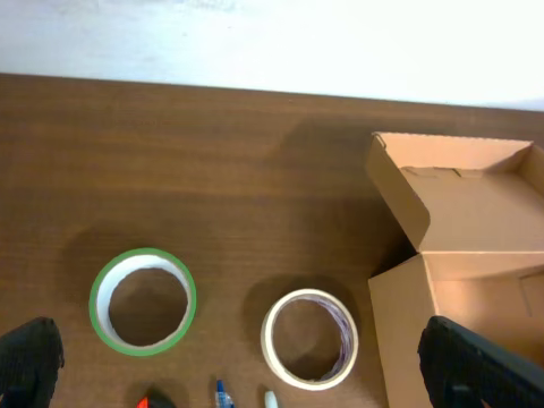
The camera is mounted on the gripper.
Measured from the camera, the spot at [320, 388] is 0.332 metres away.
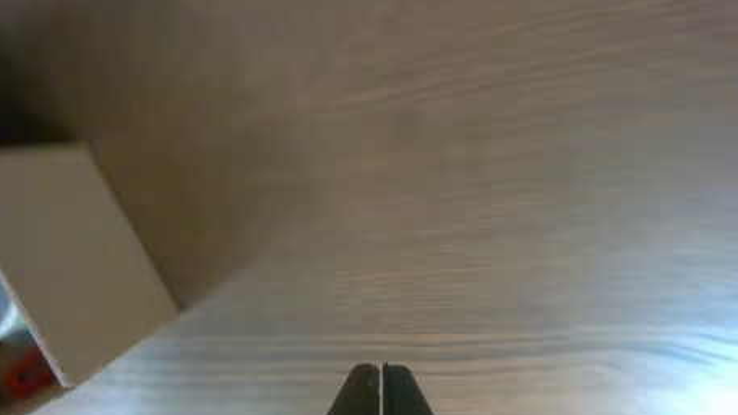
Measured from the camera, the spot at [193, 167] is 0.338 metres away.
